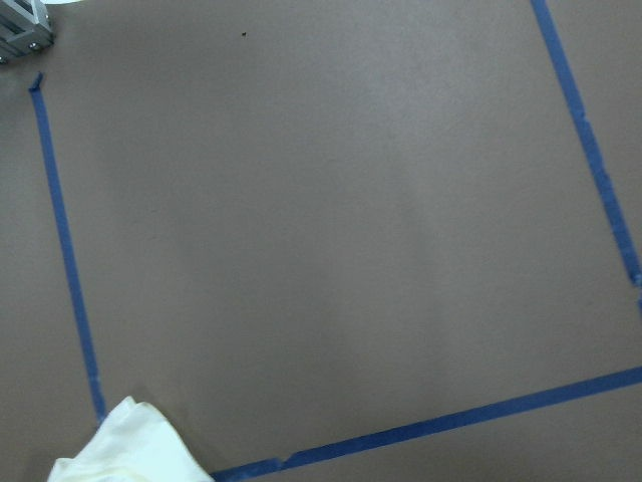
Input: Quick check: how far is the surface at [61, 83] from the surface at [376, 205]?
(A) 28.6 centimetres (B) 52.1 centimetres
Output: (A) 28.6 centimetres
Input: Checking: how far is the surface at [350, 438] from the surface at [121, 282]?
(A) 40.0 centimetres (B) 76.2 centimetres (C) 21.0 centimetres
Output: (C) 21.0 centimetres
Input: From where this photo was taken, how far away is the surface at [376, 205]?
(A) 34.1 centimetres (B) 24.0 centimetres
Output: (A) 34.1 centimetres
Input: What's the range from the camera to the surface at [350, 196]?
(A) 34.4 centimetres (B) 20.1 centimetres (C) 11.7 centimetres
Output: (A) 34.4 centimetres
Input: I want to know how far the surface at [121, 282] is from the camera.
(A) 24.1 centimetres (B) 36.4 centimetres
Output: (B) 36.4 centimetres
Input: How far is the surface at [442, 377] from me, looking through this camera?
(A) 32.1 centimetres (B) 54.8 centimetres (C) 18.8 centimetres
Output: (A) 32.1 centimetres
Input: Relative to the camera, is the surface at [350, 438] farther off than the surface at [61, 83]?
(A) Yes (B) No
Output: (B) No
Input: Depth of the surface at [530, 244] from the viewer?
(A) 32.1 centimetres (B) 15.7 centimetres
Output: (A) 32.1 centimetres
